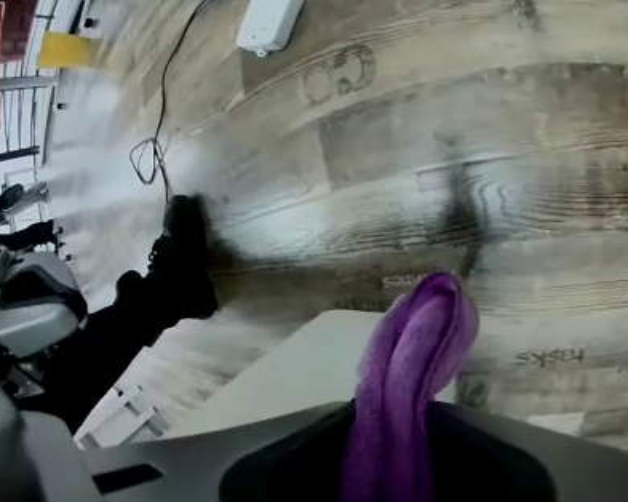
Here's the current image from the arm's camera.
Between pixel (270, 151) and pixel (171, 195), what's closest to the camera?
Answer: Pixel (270, 151).
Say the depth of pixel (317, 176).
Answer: About 34.3 cm.
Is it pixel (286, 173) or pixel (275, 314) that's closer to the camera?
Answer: Pixel (286, 173).
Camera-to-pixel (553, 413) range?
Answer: About 19.9 cm.
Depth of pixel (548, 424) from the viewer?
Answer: About 20.4 cm.
